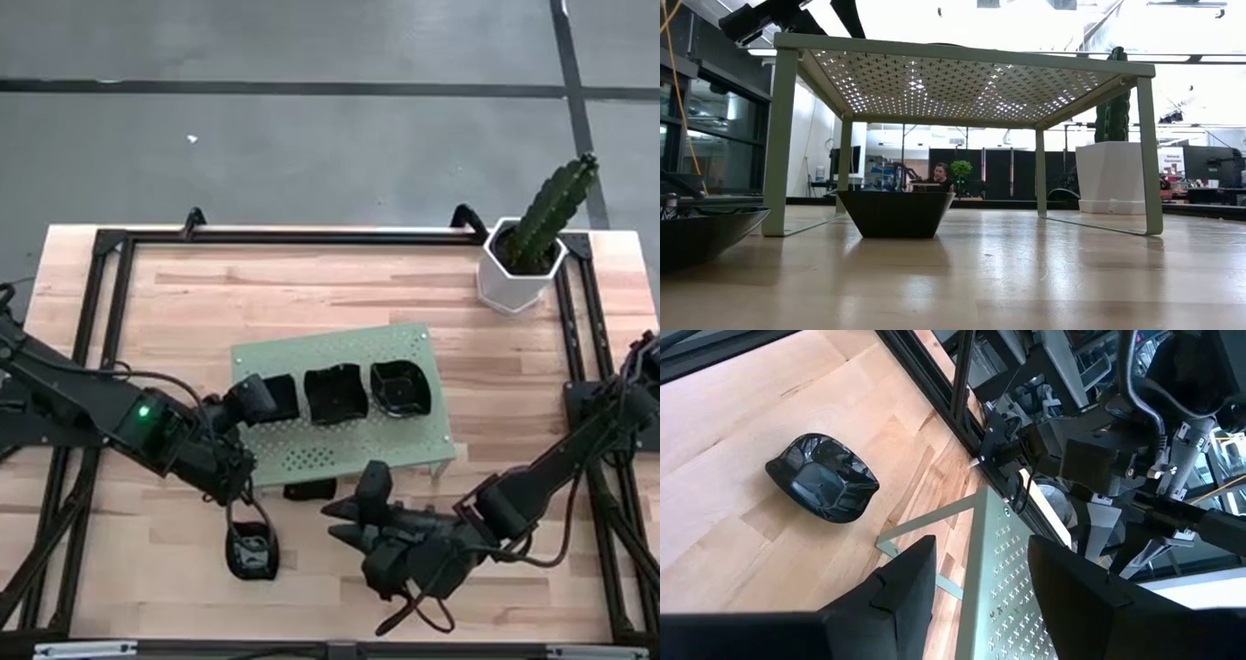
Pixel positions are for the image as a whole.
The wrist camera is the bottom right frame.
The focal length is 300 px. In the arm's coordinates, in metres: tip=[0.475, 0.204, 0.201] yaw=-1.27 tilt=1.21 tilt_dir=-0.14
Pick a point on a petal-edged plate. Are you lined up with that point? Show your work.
Petal-edged plate: at (823, 475)
Where the gripper would land if it went straight down: (765, 631)
Error right in the picture: about -0.009 m (measured in the arm's xy plane; from this camera angle, the point appears right of the landing spot)
Error up in the picture: about 0.125 m
Picture right, in the arm's axes = (cos(yaw), sin(yaw)) = (cos(-1.27), sin(-1.27)) = (0.296, -0.955)
Picture up, in the arm's axes = (-sin(yaw), cos(yaw)) = (0.955, 0.296)
Move = error right * picture right + error up * picture up = -0.009 * (0.296, -0.955) + 0.125 * (0.955, 0.296) = (0.117, 0.046) m
New position = tip + move = (0.475, 0.204) + (0.117, 0.046) = (0.592, 0.250) m
Distance to move = sqrt(0.117^2 + 0.046^2) = 0.126 m
Lined up (within 0.02 m)? 0.126 >= 0.02, so no
